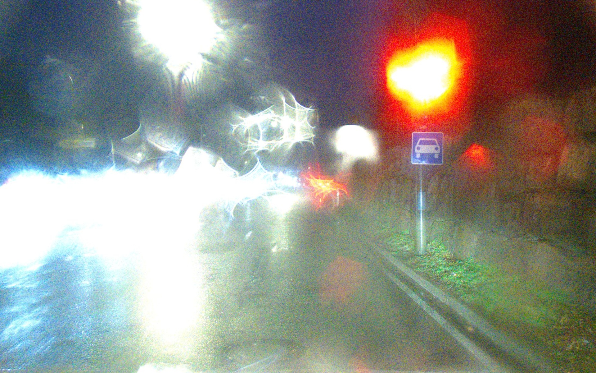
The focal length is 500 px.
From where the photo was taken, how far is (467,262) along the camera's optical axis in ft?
26.7

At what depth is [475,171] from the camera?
920 centimetres

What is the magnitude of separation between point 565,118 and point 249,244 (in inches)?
328

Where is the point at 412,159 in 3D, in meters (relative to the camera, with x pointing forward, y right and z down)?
(9.81, 2.14, -0.45)

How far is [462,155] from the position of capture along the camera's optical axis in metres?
9.67

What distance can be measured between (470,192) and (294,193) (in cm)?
6130

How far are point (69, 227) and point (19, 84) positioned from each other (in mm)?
5139

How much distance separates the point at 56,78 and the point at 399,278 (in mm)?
15390

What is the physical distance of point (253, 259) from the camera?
33.2ft

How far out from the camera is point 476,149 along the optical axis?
9541mm

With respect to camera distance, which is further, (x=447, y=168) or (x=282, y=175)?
(x=282, y=175)

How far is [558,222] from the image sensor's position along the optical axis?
5.81 meters

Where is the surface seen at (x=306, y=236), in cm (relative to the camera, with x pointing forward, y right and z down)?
(1461, 11, 147)

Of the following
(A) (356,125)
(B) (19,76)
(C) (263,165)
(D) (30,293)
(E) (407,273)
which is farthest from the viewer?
(C) (263,165)

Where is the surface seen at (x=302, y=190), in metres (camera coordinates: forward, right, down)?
(70.64, -0.01, 0.98)

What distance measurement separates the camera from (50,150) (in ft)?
60.2

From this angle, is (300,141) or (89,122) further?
(300,141)

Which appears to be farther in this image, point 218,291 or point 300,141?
point 300,141

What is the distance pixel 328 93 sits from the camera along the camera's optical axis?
959 inches

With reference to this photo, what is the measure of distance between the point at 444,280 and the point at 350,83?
1802cm

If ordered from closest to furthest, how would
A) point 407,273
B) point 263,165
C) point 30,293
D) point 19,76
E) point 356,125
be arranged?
point 30,293, point 407,273, point 19,76, point 356,125, point 263,165

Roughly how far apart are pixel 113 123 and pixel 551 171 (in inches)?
656

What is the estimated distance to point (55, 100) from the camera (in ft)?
59.8
